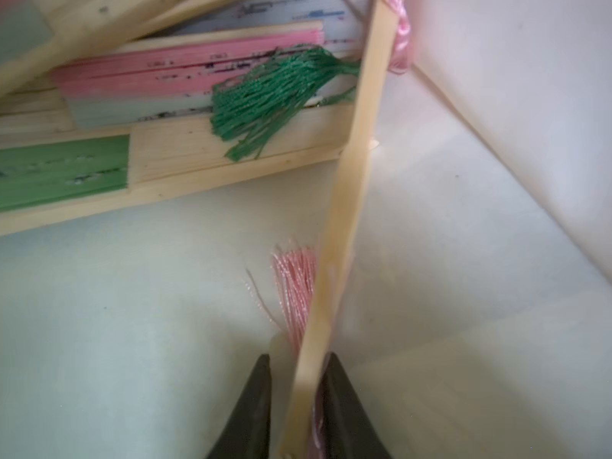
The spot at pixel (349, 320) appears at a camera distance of 12 cm.
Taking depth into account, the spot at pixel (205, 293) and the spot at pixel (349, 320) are 6 cm apart.
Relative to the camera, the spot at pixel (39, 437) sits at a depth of 8 cm.
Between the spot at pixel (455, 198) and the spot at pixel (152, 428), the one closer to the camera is the spot at pixel (152, 428).
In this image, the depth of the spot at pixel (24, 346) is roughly 9 cm.
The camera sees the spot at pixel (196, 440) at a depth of 9 cm.
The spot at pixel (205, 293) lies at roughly 11 cm from the camera.
